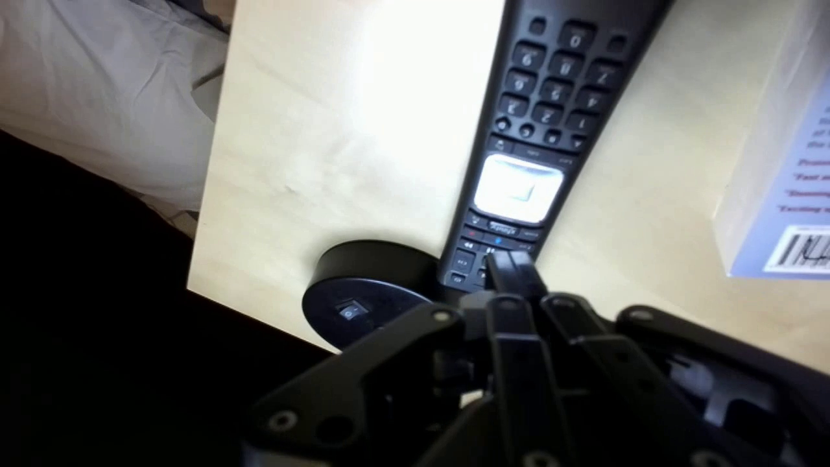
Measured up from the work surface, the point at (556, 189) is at 2.7 cm.
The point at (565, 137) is 2.6 cm above the work surface.
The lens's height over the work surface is 18.2 cm.
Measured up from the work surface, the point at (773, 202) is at 3.1 cm.
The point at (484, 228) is 2.6 cm above the work surface.
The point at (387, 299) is 3.2 cm above the work surface.
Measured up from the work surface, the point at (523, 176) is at 2.7 cm.
